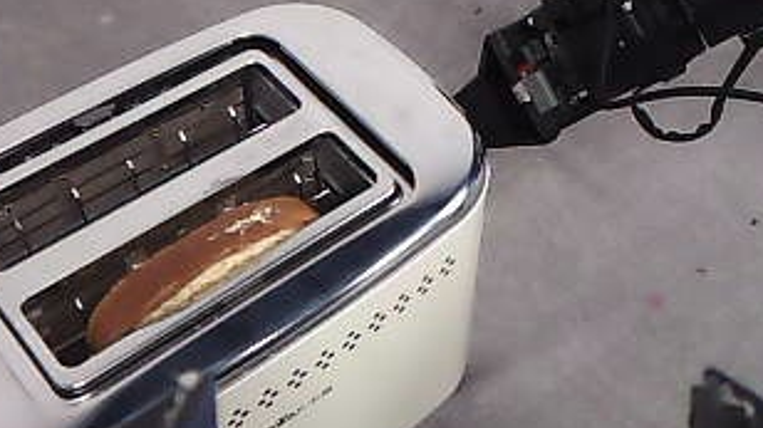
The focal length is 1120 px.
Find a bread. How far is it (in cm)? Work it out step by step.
Location: (216, 251)
Edge pixels: (86, 336), (295, 198)
Size in the image = √((295 - 86)² + (336 - 198)²) = 250 px
Physical size ≈ 9.7 cm
Distance from the camera = focal length × physical size / size in the image = 1120 × 9.7 / 250 = 43.5 cm
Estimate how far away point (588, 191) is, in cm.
69.5
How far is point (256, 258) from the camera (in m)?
0.42
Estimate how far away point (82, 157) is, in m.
0.46
